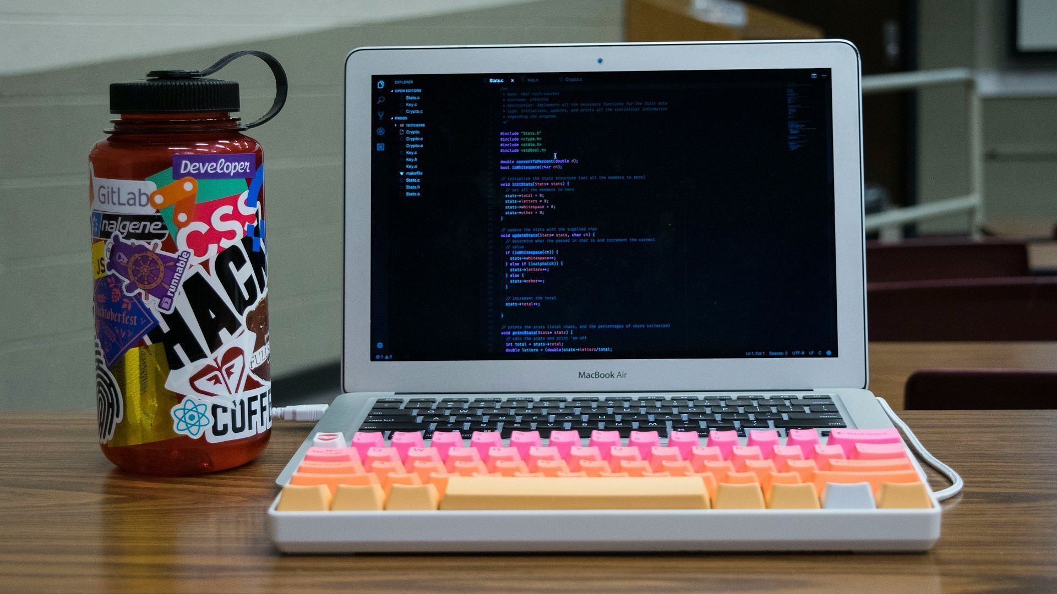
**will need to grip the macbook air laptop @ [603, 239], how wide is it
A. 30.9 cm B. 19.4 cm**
A

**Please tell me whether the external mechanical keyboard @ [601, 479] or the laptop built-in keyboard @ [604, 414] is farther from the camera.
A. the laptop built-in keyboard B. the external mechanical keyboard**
A

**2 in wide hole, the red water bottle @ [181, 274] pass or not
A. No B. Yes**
A

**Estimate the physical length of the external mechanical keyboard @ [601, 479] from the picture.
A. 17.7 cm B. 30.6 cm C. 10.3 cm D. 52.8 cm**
B

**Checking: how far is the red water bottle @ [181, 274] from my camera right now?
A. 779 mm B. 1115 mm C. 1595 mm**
A

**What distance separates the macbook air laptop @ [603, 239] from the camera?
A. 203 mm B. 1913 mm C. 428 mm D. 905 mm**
D

